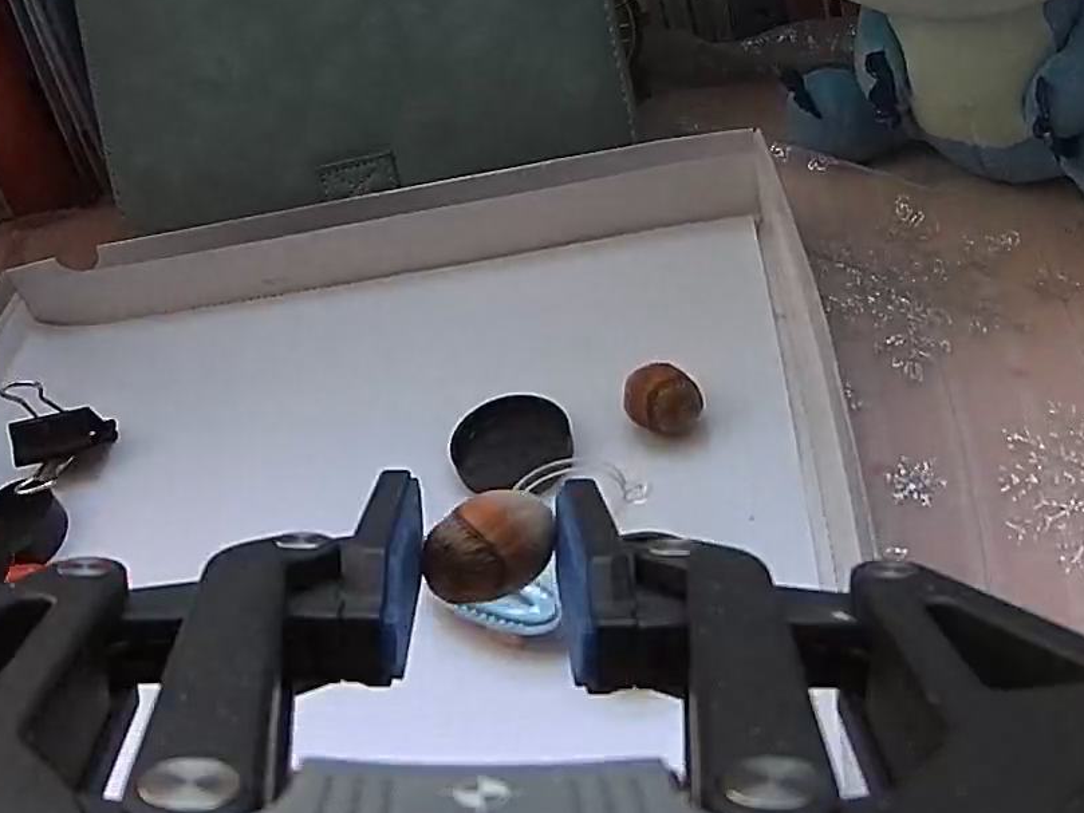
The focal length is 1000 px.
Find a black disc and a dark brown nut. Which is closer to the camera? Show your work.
Black disc: pixel (509, 444), depth ~ 26.9 cm
Dark brown nut: pixel (484, 564), depth ~ 13.7 cm
Comparison: 13.7 < 26.9
Closer to the camera: dark brown nut
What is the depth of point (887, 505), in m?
0.23
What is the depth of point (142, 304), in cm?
37.5
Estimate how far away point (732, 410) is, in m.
0.27
